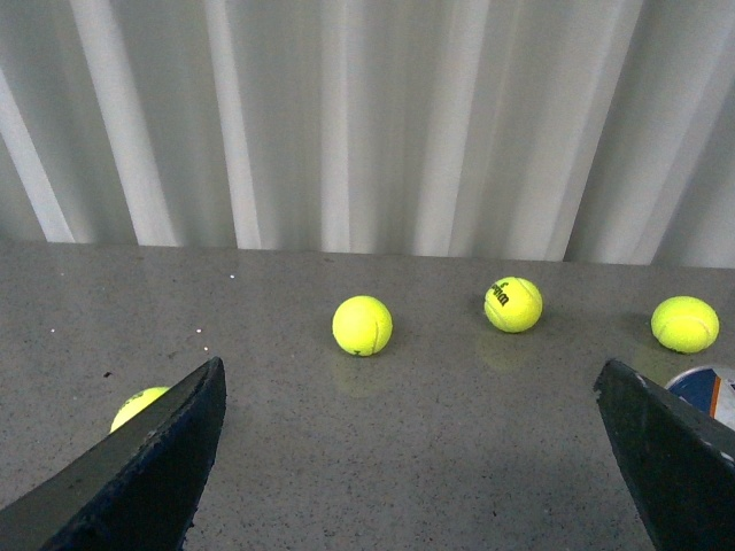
the depth at point (204,375)?
=> 91 mm.
Depth reading at point (182,95)?
=> 613 mm.
what depth is point (379,141) at
=> 640 mm.
Of the two, point (21,59) and point (245,421), which is closest to the camera?
=> Point (245,421).
please estimate depth for point (303,79)
=> 601 mm.
Estimate depth: point (202,258).
=> 691 mm.
